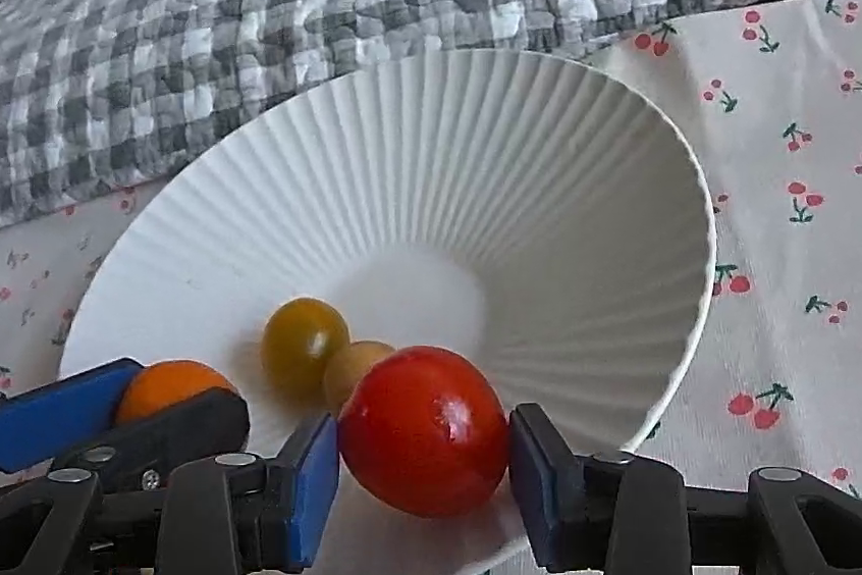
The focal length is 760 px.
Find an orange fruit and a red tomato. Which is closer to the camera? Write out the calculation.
Orange fruit: at (158, 386), depth ≈ 18.9 cm
Red tomato: at (424, 423), depth ≈ 13.3 cm
Depths: 13.3 < 18.9
Answer: red tomato
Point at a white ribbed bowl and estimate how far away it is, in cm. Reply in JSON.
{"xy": [503, 207], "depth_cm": 25.9}
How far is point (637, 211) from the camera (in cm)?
21.5
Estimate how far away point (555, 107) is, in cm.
25.7
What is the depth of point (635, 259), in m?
0.21
